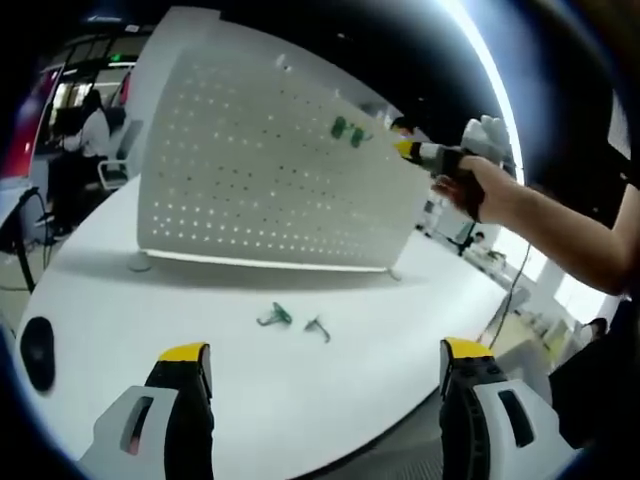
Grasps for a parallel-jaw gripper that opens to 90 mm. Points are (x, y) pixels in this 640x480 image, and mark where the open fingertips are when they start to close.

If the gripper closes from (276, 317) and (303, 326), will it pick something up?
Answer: No

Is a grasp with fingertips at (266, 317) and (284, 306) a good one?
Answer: Yes

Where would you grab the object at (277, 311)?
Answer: [[270, 319], [289, 311]]

